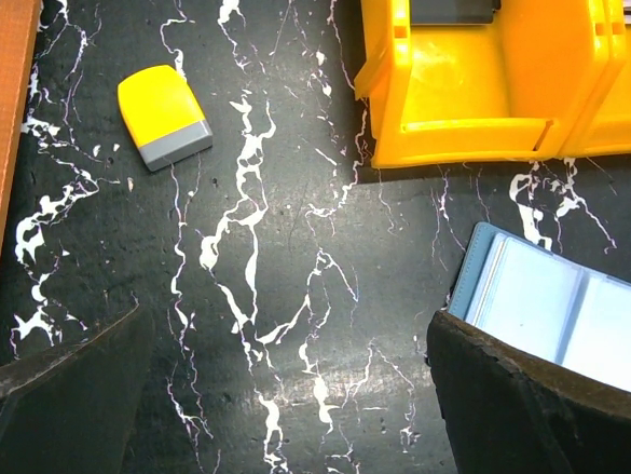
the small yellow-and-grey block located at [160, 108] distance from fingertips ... 7 inches
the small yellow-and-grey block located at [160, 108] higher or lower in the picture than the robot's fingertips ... higher
